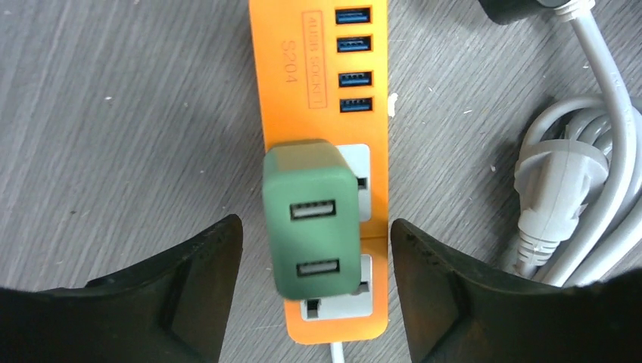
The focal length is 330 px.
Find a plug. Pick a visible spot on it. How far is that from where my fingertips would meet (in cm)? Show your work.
Where the fingertips would meet: at (315, 222), depth ~ 14.9 cm
Plug: at (310, 189), depth ~ 8.5 cm
Forward = object depth - fingertip depth = 8.5 - 14.9 = -6.4 cm
Right of the fingertips ~ 0.0 cm
Down from the fingertips ~ -1.6 cm
Total distance = sqrt(forward**2 + right**2 + down**2) = sqrt((-6.4)**2 + 0.0**2 + (-1.6)**2) = 6.6 cm
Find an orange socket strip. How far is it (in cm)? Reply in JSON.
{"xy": [297, 30], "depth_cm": 11.5}
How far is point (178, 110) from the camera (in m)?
0.15
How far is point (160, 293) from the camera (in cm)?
7.3
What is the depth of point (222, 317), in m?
0.12
